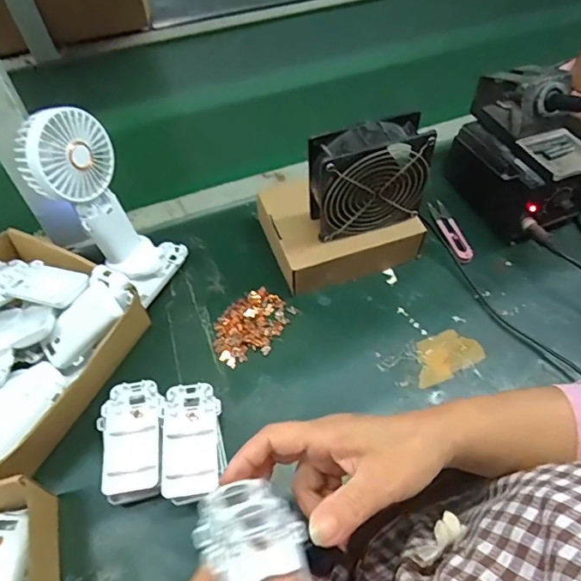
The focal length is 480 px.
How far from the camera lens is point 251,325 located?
0.53 m

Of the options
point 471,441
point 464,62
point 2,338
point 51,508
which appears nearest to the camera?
point 471,441

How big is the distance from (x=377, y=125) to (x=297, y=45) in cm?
66.4

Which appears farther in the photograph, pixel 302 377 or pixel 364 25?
pixel 364 25

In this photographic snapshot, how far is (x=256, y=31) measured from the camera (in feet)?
3.18

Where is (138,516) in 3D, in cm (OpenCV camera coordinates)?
(-13.4, 19.9, 44.2)

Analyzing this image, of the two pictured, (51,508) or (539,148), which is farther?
(539,148)

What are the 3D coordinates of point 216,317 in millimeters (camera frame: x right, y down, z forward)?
(-81, 29, 542)

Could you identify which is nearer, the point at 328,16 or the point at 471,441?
the point at 471,441

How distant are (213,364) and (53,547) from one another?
0.20 metres

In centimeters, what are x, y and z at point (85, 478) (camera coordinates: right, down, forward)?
(-18.5, 16.9, 45.1)

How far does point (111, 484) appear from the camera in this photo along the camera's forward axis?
412 mm

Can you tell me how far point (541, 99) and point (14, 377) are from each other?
1.998 feet

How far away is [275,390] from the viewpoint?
48.8 centimetres

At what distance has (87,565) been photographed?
0.42 m

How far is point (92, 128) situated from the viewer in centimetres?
48.3

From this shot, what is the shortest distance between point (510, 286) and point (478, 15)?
0.68 m

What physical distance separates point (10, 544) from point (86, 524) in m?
0.06

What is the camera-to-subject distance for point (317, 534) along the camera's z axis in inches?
10.58

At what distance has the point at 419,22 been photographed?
97.9 centimetres

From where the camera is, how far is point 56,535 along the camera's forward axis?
0.42 m

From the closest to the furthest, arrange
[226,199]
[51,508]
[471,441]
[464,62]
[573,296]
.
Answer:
[471,441] < [51,508] < [573,296] < [226,199] < [464,62]

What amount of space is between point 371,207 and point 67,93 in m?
0.64
